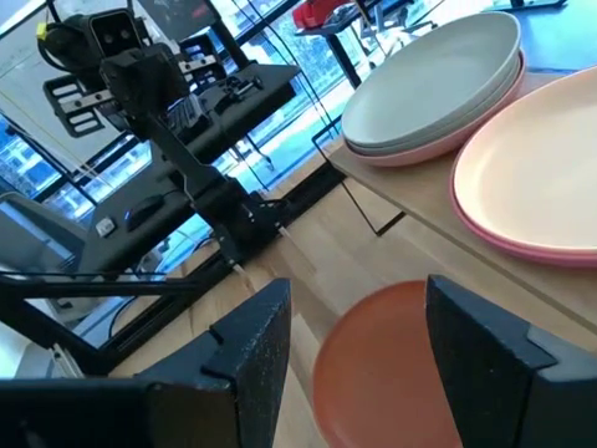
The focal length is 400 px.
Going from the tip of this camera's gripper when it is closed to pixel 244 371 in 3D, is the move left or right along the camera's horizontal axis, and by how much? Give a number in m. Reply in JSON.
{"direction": "left", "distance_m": 0.025}

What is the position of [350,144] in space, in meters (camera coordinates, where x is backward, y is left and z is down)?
(-0.424, -0.055, -0.083)

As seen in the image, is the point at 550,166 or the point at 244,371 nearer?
the point at 244,371

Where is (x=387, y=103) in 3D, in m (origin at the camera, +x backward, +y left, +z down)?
(-0.448, -0.101, -0.135)

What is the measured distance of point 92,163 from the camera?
10.096ft

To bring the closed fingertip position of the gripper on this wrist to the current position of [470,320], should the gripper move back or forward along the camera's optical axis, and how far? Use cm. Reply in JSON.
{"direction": "back", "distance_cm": 3.2}

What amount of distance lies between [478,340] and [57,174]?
359.0cm

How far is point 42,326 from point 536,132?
0.754 meters

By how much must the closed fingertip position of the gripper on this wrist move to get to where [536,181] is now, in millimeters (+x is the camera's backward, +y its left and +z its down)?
(-162, -149, -48)

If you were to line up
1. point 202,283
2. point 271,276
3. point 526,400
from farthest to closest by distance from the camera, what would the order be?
point 202,283 → point 271,276 → point 526,400

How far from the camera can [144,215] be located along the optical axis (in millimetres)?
1058

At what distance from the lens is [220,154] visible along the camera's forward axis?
3.350 ft

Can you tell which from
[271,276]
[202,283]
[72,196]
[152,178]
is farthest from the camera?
[72,196]

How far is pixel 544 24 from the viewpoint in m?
2.421

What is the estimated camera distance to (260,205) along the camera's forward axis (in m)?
0.799

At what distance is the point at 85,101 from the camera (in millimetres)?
427

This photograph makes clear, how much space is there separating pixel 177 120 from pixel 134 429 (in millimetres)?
1202

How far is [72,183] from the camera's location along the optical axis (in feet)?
10.328

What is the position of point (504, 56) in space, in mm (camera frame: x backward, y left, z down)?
(-361, -191, -155)

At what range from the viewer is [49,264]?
2.020 meters

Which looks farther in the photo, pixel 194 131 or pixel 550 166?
pixel 194 131

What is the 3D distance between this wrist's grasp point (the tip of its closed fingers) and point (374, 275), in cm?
43.8

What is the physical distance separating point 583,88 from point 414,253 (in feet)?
0.905

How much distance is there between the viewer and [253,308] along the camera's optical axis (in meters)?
0.084

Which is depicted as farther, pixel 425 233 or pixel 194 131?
pixel 194 131

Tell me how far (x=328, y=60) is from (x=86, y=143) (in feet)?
6.399

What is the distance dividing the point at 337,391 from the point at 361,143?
25.6 cm
